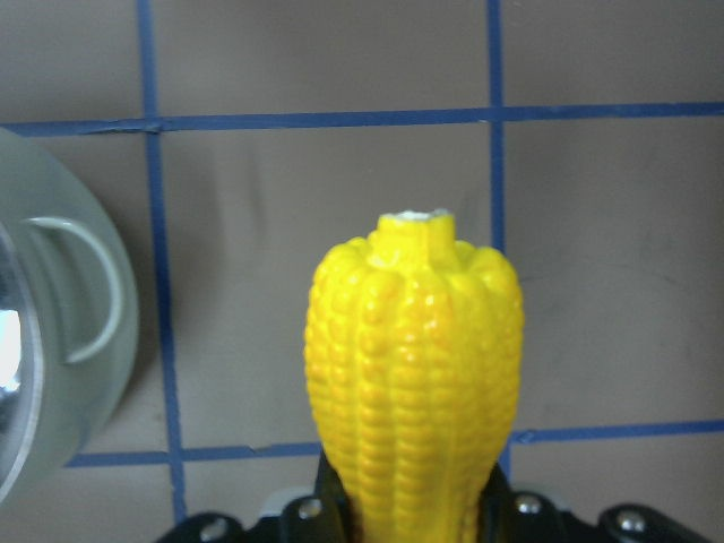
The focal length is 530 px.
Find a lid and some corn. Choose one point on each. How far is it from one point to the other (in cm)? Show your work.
Lid: pixel (20, 376), depth ≈ 24.6 cm
Corn: pixel (413, 334), depth ≈ 9.9 cm
Offset across the image ≈ 17.5 cm
Depth offset = 24.6 - 9.9 = 14.7 cm
Distance = sqrt(offset across the image^2 + depth offset^2) = sqrt(17.5^2 + 14.7^2) = 22.9 cm
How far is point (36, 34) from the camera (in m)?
0.351
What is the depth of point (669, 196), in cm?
38.1
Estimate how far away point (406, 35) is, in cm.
36.1
